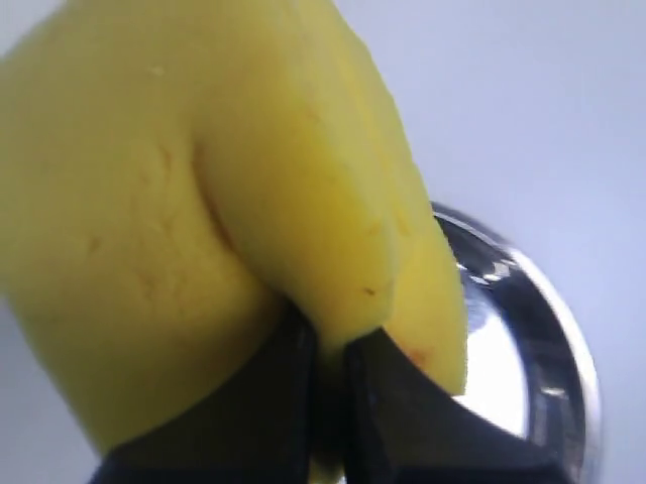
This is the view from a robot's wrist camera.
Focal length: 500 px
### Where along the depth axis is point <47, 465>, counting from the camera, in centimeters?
31.2 cm.

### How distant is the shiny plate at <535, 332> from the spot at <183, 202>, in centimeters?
27.0 cm.

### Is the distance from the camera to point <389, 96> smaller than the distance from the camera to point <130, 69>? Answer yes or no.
No.

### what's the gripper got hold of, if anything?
It appears to be pinching a soft yellow item with small brownish-orange spots.

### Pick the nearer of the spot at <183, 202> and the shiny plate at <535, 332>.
The spot at <183, 202>.

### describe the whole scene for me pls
A soft yellow item with brownish-orange spots fills much of the view, bunched up at the dark gripper fingers near the bottom. Behind it, a round shiny metal dish is partly visible on the right, on a plain pale surface. The image is rather blurry.

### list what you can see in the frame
A yellow spotted soft item, a round shiny metal dish, dark gripper fingers and a pale surface.

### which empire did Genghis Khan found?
The Mongol Empire

